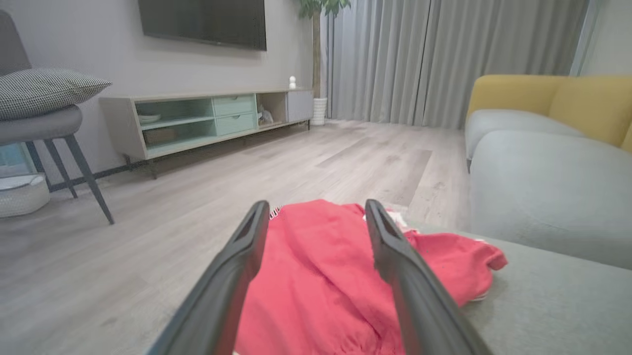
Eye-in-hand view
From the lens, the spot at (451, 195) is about 1.373 metres away.
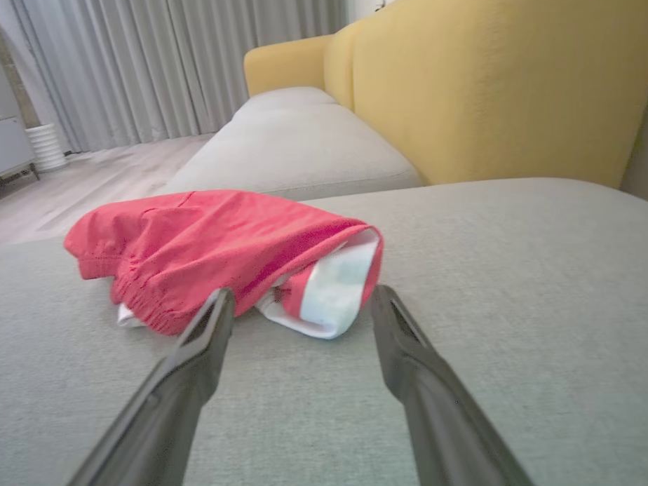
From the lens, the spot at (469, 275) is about 0.278 metres away.
